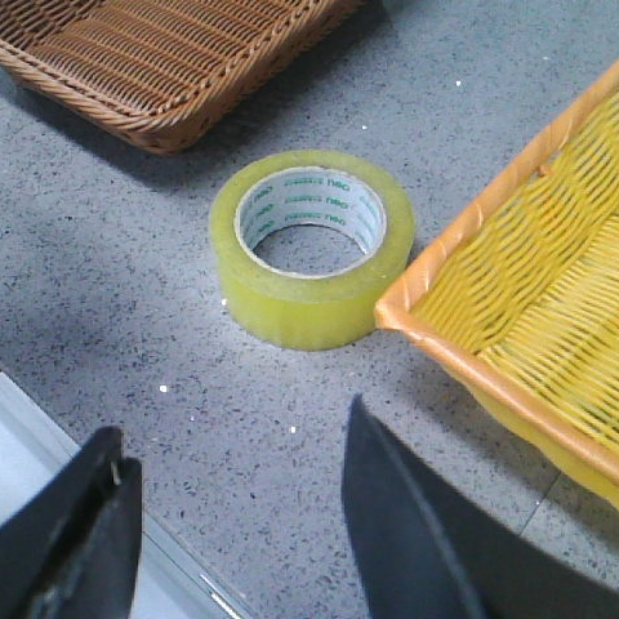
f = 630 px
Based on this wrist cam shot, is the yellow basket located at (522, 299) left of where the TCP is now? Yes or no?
no
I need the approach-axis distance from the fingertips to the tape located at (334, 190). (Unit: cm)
28 cm
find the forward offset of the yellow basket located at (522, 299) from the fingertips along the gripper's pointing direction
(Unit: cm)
21 cm
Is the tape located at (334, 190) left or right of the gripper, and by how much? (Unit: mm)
right by 60 mm
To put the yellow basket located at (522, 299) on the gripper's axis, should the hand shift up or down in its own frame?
down
